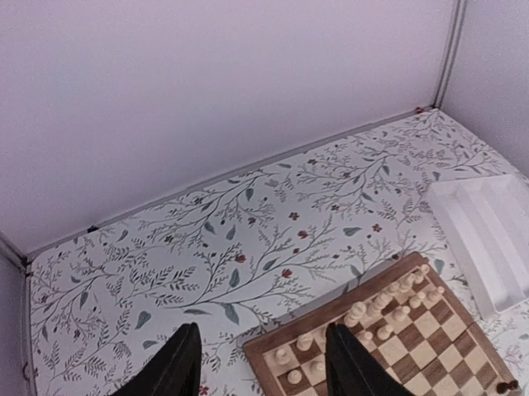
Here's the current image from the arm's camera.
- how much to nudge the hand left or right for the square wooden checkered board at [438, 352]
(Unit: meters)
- 0.222 meters right, approximately.
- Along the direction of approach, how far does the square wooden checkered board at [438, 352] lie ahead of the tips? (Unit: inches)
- I'd say 3.8 inches.
